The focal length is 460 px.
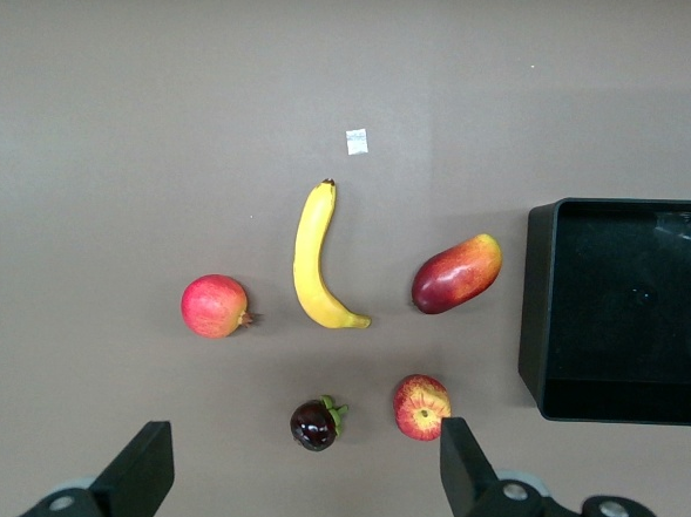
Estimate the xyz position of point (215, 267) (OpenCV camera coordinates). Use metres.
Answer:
(-0.170, 0.012, 0.590)

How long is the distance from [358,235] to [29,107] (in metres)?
0.453

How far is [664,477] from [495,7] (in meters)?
0.638

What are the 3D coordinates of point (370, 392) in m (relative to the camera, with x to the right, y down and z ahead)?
(0.032, 0.177, 0.602)

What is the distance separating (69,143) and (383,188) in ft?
1.335

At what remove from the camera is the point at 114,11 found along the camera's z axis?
21.79 inches

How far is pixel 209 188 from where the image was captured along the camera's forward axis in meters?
0.577

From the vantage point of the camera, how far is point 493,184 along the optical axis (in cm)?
56.5

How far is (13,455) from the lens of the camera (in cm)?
63.1

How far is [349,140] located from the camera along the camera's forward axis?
56.4 cm

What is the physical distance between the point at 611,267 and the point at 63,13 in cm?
75.4

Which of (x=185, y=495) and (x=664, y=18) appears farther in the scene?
(x=185, y=495)

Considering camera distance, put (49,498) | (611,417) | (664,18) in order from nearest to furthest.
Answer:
(49,498)
(611,417)
(664,18)

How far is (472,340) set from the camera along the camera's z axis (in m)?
0.589

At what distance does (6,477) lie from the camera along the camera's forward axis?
0.636 meters

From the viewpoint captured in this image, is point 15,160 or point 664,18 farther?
point 15,160

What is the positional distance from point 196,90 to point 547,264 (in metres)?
0.462

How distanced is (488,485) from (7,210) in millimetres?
688

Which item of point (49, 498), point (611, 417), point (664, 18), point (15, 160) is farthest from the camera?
point (15, 160)

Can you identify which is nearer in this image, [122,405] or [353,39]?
[353,39]

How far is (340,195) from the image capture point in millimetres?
573

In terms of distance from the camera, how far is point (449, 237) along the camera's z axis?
0.575m

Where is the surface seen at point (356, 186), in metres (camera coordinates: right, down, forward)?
(0.013, -0.090, 0.571)
